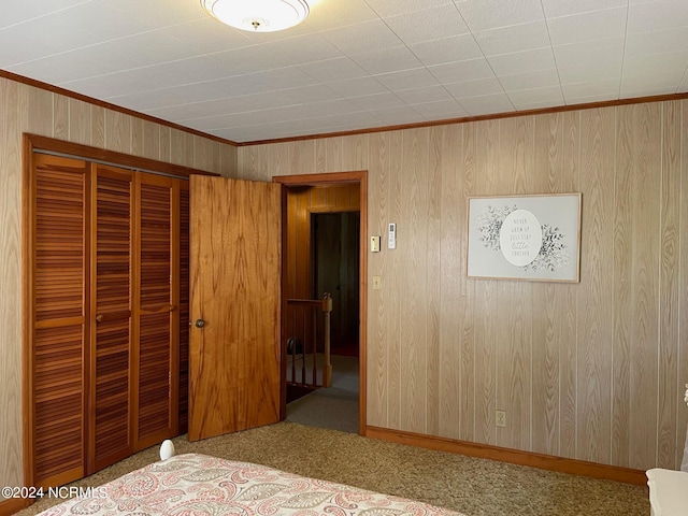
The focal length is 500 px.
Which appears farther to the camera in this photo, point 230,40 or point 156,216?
point 156,216

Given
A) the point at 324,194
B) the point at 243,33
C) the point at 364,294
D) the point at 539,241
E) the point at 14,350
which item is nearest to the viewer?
the point at 243,33

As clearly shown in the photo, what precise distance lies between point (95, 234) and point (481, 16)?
2593mm

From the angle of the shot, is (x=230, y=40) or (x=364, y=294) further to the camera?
(x=364, y=294)

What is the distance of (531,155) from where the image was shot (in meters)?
3.39

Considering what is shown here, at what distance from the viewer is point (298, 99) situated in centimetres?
314

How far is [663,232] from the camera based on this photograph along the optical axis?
120 inches

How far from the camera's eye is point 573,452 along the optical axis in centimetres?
328

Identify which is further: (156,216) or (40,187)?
(156,216)

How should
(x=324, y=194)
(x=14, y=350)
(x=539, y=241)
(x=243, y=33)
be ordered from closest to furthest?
(x=243, y=33)
(x=14, y=350)
(x=539, y=241)
(x=324, y=194)

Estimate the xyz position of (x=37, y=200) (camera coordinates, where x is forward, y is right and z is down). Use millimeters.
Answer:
(2871, -1780, -333)

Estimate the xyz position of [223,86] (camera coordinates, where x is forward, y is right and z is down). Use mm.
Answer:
(2893, -706, -1002)

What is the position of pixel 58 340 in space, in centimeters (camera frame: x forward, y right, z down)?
(300, -173, 50)

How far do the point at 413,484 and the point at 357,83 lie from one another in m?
2.47

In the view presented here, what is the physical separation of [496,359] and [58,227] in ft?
9.78

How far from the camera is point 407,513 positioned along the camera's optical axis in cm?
161

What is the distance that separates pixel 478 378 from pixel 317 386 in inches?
94.2

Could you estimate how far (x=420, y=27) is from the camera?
2125 mm

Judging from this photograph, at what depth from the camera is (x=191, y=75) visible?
2.71 m

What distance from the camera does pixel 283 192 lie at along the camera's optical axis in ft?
14.4

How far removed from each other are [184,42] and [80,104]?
4.05 feet

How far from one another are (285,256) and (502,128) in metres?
2.09

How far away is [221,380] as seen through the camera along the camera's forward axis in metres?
3.94
